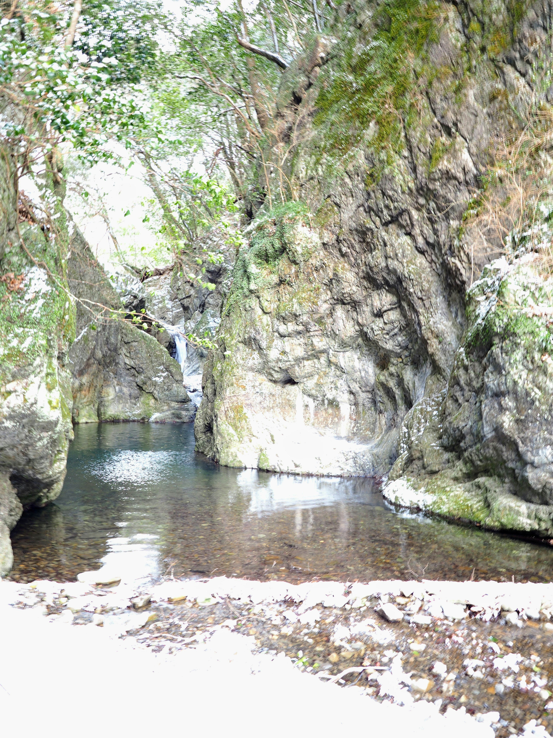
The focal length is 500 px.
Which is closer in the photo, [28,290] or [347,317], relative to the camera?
[28,290]

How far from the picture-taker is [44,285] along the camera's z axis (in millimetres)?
7441

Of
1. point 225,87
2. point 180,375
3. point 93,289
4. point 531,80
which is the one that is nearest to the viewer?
point 531,80

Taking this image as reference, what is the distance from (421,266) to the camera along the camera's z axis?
35.9 ft

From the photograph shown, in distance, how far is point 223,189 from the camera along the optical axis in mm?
7699

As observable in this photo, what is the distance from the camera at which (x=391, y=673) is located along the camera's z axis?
3295 millimetres

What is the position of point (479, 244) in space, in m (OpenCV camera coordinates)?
(3.82, -2.34, 9.45)

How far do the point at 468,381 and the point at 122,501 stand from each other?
259 inches

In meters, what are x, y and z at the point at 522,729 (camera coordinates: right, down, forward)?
(1.38, 2.02, 2.82)

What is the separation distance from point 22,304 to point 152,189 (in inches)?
179

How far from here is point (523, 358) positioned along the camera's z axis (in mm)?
7348

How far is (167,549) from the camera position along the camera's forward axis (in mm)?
6566

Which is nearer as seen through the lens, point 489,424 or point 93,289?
point 489,424

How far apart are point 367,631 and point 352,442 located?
29.6 feet

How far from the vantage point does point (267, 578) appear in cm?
554

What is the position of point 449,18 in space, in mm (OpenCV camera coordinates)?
(3542, -7163, 10289)

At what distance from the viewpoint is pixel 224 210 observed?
37.5ft

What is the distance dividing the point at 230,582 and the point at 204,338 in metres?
6.03

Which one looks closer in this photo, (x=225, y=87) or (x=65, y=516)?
(x=65, y=516)

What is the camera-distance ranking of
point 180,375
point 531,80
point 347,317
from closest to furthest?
point 531,80 → point 347,317 → point 180,375

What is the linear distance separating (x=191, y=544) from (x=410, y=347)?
7176 mm

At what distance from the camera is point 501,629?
3.90m

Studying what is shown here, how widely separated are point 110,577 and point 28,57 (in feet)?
18.5
